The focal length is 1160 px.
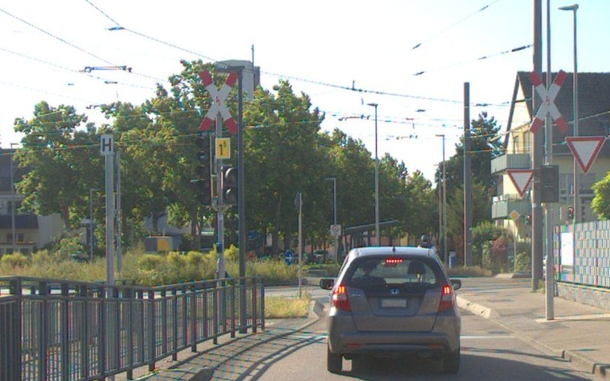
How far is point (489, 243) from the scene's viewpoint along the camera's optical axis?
70513 millimetres

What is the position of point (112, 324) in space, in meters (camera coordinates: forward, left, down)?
(11.50, 1.89, 1.27)

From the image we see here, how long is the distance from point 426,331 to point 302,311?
12.4 metres

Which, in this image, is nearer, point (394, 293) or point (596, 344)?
point (394, 293)

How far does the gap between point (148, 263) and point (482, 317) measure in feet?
66.8

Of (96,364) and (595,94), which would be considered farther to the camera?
(595,94)

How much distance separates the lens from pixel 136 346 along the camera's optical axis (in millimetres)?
12644

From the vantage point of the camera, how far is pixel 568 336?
62.8 feet

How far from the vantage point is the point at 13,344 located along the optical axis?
8.08m

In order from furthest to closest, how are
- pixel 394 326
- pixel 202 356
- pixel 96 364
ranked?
pixel 202 356, pixel 394 326, pixel 96 364

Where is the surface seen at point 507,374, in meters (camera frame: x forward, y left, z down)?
(14.17, -2.51, 2.17)

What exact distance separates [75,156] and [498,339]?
62.8 meters

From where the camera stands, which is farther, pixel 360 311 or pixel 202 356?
pixel 202 356

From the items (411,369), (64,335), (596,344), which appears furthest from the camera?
(596,344)

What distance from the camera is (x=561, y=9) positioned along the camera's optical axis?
120 feet

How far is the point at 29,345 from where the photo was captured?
849cm

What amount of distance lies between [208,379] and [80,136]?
217ft

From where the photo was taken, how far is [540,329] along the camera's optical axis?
21254mm

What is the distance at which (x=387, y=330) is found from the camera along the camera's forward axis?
534 inches

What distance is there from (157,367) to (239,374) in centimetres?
99

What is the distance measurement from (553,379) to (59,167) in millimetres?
67653

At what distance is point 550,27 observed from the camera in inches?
1236

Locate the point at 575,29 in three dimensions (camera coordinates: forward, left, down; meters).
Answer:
(36.10, -8.46, -4.81)
